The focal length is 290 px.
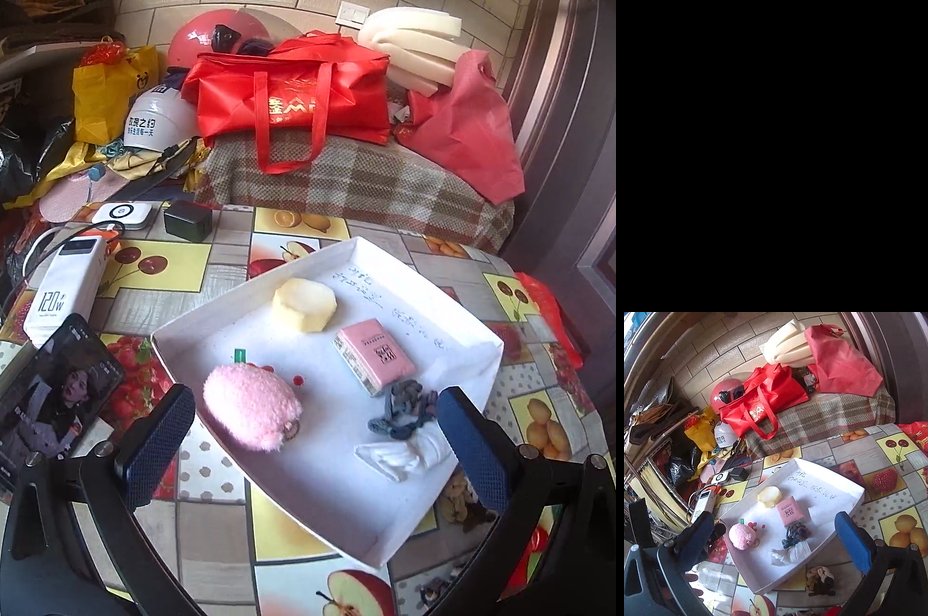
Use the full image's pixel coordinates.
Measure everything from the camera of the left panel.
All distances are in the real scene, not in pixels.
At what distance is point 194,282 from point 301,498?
0.257m

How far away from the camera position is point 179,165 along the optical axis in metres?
0.532

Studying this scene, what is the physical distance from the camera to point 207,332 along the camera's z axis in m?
0.270

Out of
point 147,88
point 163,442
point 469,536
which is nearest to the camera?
point 163,442

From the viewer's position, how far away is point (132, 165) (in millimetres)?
509

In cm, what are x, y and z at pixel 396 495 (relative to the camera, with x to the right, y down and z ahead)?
(7.2, 15.6, 19.7)

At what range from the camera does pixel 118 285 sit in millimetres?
295

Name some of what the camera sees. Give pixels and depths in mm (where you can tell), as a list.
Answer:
- pink packet [373,362]: 257 mm
- white shallow tray [431,315]: 358 mm
- crumpled white tissue [401,454]: 187 mm
- phone [47,397]
- pink fluffy pouch [251,407]: 193 mm
- white power bank [68,289]: 225 mm

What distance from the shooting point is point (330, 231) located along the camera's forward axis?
1.511 ft

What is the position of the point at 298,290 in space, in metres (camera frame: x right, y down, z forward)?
(-0.011, -0.019, 0.311)

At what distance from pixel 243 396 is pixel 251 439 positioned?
0.106ft

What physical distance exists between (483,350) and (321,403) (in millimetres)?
178

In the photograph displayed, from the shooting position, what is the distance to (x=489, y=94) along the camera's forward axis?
1.294 feet

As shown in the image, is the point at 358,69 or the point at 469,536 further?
the point at 358,69

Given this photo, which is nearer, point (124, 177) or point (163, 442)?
point (163, 442)

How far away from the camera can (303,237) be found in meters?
0.434

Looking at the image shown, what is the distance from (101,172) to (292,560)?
71.0 cm

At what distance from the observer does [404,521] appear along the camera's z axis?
166mm
